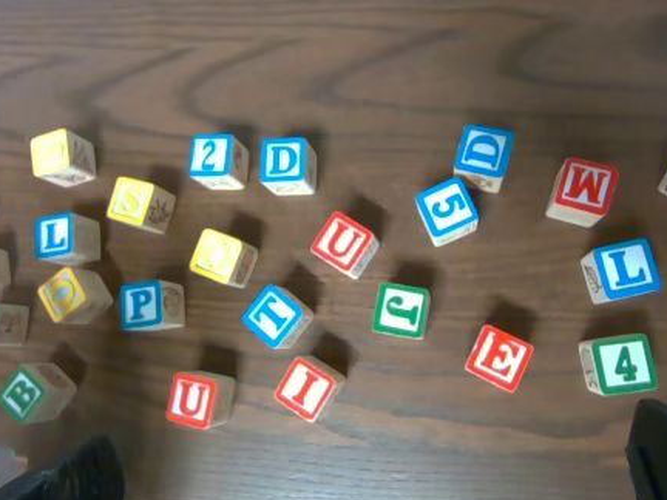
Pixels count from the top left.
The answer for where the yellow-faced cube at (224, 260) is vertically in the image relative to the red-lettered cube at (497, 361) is up.
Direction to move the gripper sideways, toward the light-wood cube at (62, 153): left.
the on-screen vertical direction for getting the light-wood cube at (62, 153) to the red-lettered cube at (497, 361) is down
